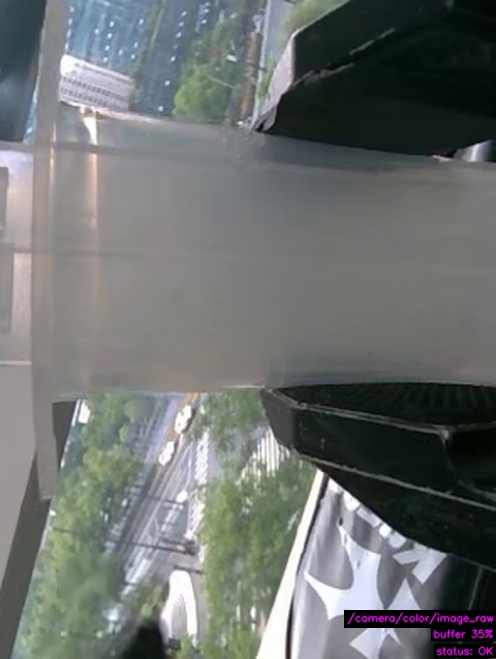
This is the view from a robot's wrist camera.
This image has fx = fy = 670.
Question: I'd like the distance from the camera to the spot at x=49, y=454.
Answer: 3.5 in

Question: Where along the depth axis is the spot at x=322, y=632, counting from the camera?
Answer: 17.1 in

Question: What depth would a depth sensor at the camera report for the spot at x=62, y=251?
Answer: 3.0 in

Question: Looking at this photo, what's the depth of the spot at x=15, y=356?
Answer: 3.3 in

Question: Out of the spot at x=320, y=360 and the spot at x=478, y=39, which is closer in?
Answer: the spot at x=478, y=39

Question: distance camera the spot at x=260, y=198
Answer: 3.3 in

